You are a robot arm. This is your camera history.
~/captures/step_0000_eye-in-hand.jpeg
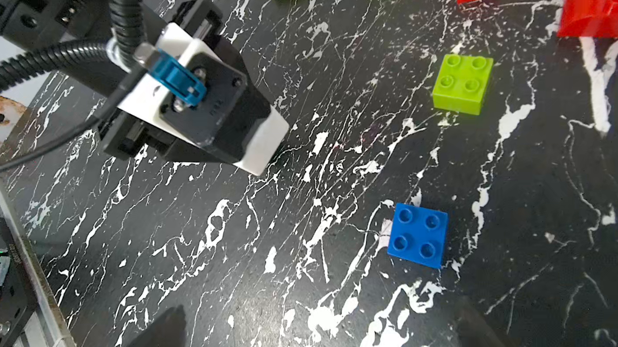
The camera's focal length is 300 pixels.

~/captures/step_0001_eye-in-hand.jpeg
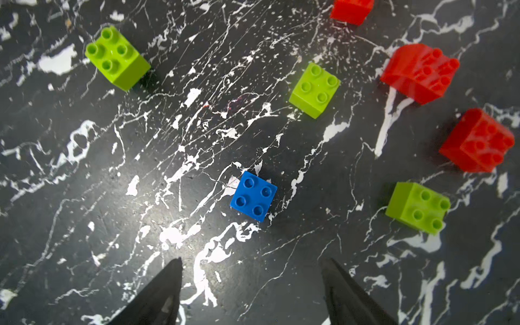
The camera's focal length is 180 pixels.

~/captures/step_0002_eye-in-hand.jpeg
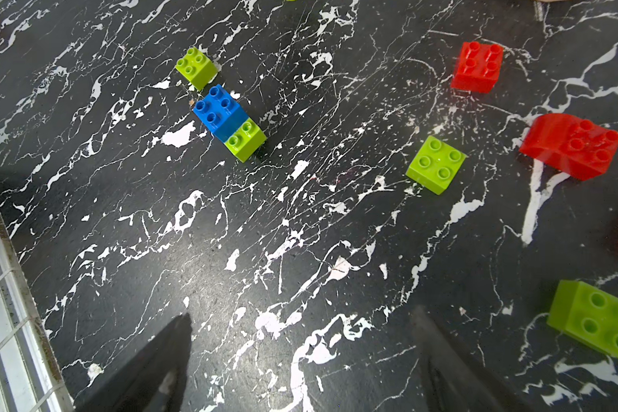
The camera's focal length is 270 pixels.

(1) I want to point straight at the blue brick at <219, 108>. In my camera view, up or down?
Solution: Head up to aim at the blue brick at <219, 108>.
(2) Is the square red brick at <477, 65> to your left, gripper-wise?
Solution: nope
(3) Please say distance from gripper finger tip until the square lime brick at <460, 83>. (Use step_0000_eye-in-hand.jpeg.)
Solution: About 17.1 cm.
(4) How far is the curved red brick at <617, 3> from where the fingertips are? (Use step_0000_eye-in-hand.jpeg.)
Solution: 23.3 cm.
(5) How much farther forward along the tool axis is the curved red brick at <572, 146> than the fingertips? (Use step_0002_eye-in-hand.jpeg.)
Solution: Around 12.2 cm to go.
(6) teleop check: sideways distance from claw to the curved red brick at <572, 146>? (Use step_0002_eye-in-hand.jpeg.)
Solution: Looks like 19.4 cm to the right.
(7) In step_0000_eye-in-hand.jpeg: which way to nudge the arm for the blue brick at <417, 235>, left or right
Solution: That's right.
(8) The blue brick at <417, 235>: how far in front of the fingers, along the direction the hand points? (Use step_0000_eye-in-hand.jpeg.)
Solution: 8.1 cm forward.
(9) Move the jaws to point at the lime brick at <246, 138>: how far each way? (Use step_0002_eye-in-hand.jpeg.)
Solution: Adjust 5.1 cm to the left and 1.4 cm up.
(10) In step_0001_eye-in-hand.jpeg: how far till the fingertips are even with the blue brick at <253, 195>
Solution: About 6.5 cm.
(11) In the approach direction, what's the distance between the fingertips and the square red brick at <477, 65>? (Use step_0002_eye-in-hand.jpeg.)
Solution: About 18.3 cm, forward only.
